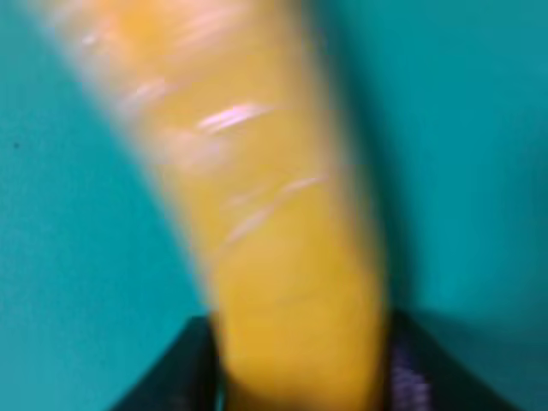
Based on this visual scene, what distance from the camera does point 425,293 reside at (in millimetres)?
130

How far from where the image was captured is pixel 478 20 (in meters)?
0.11

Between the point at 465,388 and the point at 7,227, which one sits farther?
the point at 7,227

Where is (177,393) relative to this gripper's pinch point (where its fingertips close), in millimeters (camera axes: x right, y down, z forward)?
(-19, 2, -30)

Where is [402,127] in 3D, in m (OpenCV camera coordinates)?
(0.029, -0.018, 0.120)

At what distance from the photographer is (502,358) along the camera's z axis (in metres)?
0.14

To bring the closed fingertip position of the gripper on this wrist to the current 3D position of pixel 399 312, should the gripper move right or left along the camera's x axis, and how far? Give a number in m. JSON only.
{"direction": "right", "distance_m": 0.026}

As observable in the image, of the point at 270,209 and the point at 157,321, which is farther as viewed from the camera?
the point at 157,321

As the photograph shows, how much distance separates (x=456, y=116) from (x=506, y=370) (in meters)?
0.07

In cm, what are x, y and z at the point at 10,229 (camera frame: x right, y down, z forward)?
(-6.5, 0.6, 12.9)

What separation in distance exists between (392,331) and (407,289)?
0.02 metres

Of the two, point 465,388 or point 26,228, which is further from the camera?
point 26,228

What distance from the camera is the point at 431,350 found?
9.8 centimetres

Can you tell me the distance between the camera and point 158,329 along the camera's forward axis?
0.13 meters

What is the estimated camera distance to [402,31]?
0.12 m

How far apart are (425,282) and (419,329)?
2.3cm

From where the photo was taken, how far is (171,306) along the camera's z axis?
0.432ft

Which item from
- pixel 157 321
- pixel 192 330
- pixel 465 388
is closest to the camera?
pixel 465 388

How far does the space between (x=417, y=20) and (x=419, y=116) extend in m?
0.02

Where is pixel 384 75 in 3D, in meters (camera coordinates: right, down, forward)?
(0.024, -0.029, 0.117)

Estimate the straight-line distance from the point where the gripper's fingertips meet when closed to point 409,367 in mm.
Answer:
31

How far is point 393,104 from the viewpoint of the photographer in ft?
0.39

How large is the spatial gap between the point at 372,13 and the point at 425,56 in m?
0.01

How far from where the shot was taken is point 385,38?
0.379 feet

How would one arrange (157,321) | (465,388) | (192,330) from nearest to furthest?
(465,388), (192,330), (157,321)
